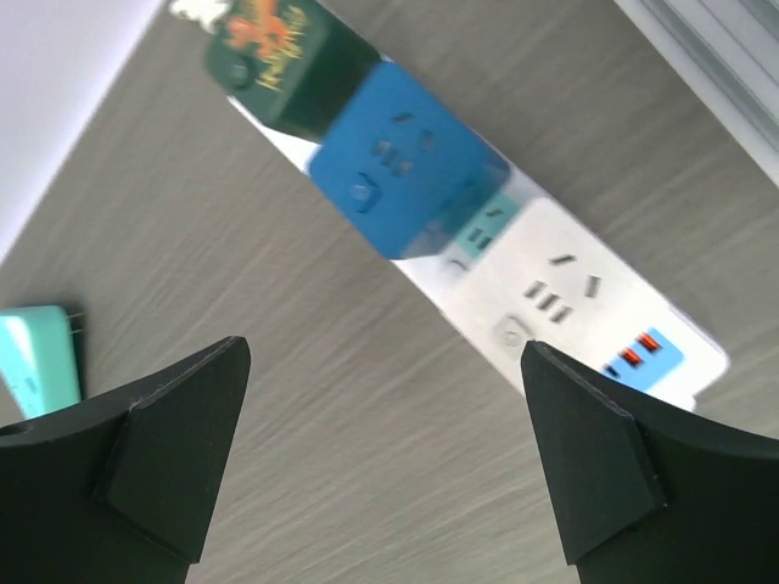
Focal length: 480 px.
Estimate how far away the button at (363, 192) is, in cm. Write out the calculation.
Physical size: about 1.3 cm
Opposite edges: (353, 205), (374, 181)
Size in the image = sqrt((374 - 353)^2 + (205 - 181)^2) = 32 px
Depth = focal length * physical size / size in the image = 480 * 1.3 / 32 = 19.5 cm
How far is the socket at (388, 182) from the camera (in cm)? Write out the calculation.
Physical size: about 5.7 cm
Opposite edges: (352, 223), (451, 113)
Size in the image = sqrt((451 - 352)^2 + (223 - 113)^2) = 148 px
Depth = focal length * physical size / size in the image = 480 * 5.7 / 148 = 18.5 cm
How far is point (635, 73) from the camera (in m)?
0.227
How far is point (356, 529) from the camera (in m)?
0.330
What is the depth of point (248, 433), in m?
0.362
